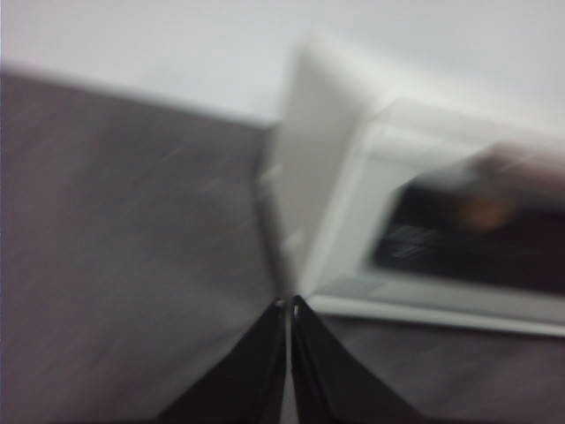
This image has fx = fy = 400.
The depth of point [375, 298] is 13.1 inches.
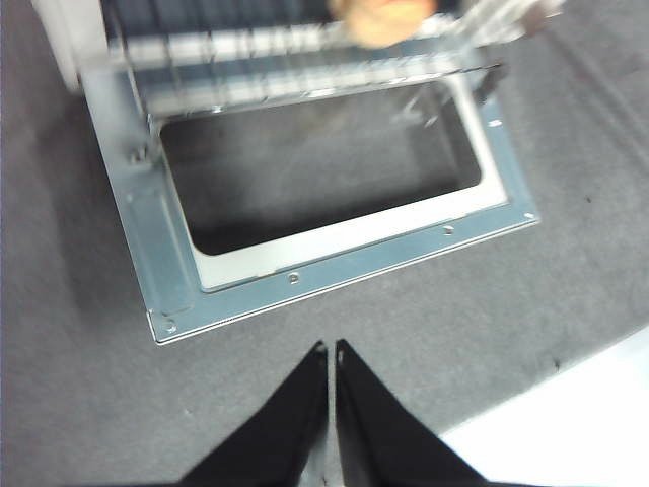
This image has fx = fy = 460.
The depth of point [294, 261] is 11.4 inches.
